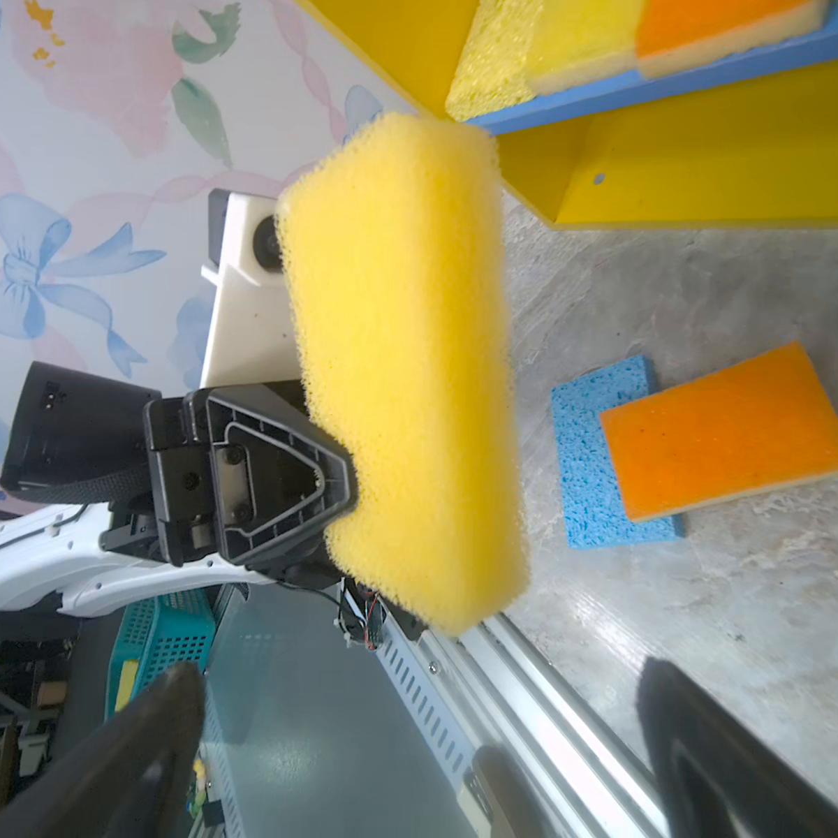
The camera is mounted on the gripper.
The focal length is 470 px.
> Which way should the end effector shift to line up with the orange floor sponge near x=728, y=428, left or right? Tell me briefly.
Going by the photo, right.
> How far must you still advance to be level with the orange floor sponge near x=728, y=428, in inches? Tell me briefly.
Approx. 7.0 inches.
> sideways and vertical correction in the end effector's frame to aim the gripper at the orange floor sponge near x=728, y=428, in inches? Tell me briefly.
Move 7.2 inches right and 1.6 inches down.
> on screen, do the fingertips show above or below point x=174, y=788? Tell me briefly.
In the photo, the fingertips are above point x=174, y=788.
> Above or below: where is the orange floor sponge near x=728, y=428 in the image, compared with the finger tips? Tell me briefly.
In the image, the orange floor sponge near x=728, y=428 is above the finger tips.
